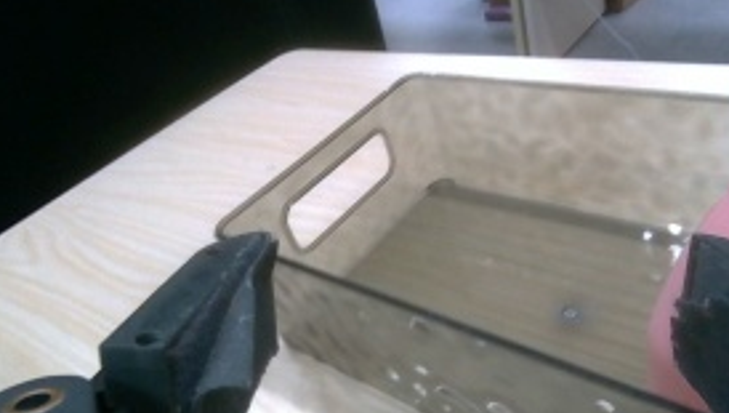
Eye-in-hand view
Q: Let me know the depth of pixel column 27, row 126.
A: About 104.6 centimetres from the camera.
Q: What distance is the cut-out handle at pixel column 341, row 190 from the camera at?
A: Somewhere near 40.9 centimetres.
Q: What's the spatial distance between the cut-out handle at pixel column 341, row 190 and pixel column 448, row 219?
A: Just about 9.4 centimetres.
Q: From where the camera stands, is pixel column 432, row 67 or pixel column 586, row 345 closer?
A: Pixel column 586, row 345 is the nearer one.
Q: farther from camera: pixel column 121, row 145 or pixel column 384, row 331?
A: Pixel column 121, row 145, by depth.
